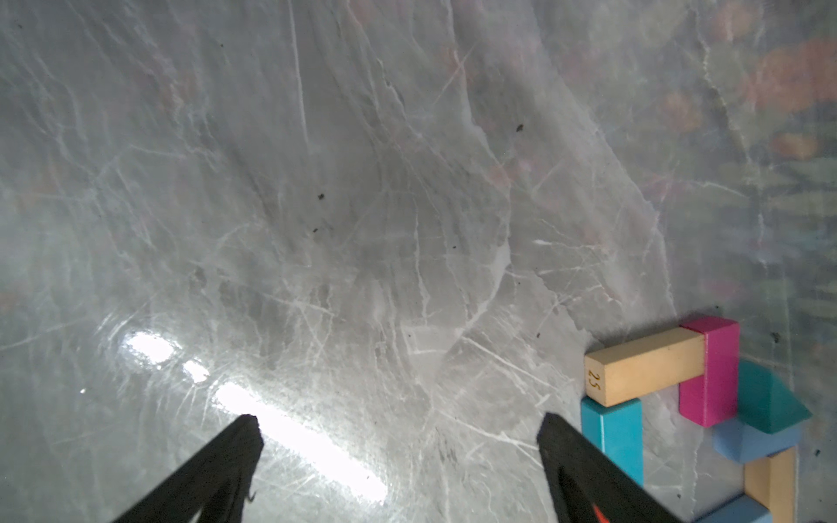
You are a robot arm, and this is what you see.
Q1. How far forward along the approach axis does the tan block located at (649,364) sit relative to the gripper's fingertips?
(1) 10 cm (2) 4 cm (3) 6 cm
A1. 3

Q2. Sideways, where's the teal block located at (611,426) compared to the fingertips?
(1) right by 12 cm (2) left by 12 cm
A2. 1

Q3. Tell me the sideways distance I'd have to cover to line up with the magenta block located at (710,391).
(1) left by 19 cm (2) right by 19 cm
A3. 2

